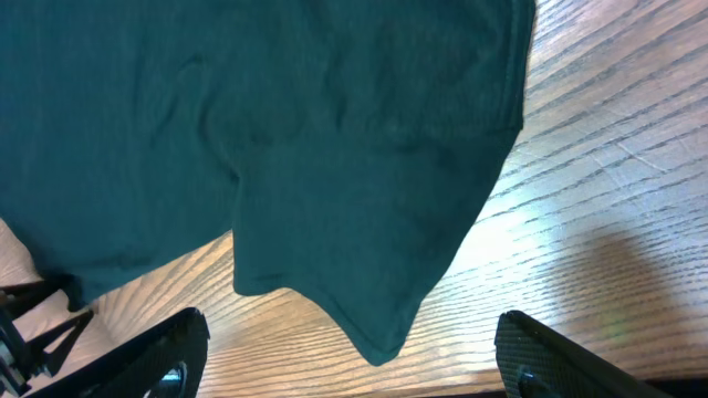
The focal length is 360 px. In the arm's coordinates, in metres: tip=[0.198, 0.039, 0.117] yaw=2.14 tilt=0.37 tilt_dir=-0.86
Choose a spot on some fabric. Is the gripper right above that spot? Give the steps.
Fabric: pixel (303, 123)
Going straight down, the gripper lands at: (433, 163)
Gap right in the image ≈ -0.080 m
Gap up in the image ≈ 0.013 m
Image right, in the arm's axes = (cos(yaw), sin(yaw)) = (cos(2.14), sin(2.14)) = (-0.539, 0.842)
Image up, in the arm's axes = (-sin(yaw), cos(yaw)) = (-0.842, -0.539)
Move = gap right × image right + gap up × image up = -0.080 × (-0.539, 0.842) + 0.013 × (-0.842, -0.539) = (0.032, -0.074) m
Target = tip + move = (0.198, 0.039) + (0.032, -0.074) = (0.230, -0.035) m
Distance to move = √(0.032² + (-0.074)²) = 0.081 m
Lined up (within 0.02 m)? 0.081 ≥ 0.02, so no
